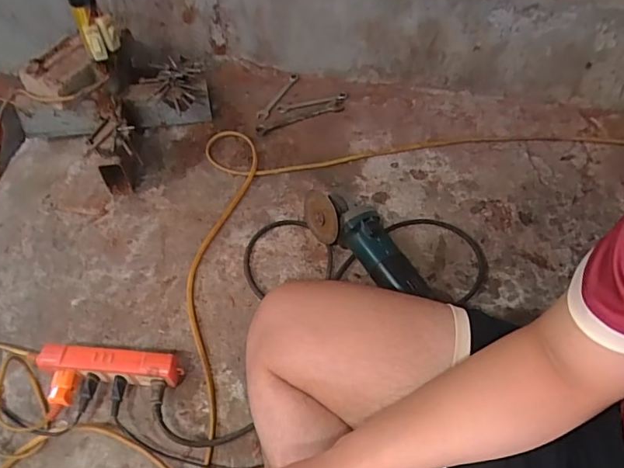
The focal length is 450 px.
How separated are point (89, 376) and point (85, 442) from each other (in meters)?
0.09

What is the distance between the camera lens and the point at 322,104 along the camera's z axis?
964 millimetres

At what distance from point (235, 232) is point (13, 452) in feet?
1.50

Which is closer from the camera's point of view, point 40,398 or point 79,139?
point 40,398

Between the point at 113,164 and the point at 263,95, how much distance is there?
356 millimetres

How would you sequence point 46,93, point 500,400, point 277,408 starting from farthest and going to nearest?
point 46,93 → point 277,408 → point 500,400

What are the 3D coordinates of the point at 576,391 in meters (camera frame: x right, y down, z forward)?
(0.220, 0.132, 0.382)

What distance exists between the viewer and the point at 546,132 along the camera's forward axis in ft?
3.04

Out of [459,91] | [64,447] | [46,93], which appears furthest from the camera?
[459,91]

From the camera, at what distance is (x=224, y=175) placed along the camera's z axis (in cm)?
86.0

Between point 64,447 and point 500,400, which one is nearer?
point 500,400

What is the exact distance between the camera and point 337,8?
89.3 centimetres

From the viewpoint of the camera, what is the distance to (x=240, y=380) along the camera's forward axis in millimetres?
668

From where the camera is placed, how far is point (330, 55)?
1011mm

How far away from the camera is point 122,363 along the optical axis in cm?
61.2

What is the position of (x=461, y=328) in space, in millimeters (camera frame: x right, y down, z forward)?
(160, 103, 491)

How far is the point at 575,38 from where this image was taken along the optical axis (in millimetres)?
863

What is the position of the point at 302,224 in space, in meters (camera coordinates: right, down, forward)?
(-0.018, -0.016, 0.821)

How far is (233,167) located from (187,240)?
17.5 centimetres

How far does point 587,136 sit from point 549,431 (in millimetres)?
716

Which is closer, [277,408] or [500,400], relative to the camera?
[500,400]

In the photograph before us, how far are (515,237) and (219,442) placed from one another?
0.59 m

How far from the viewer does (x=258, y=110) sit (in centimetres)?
94.6
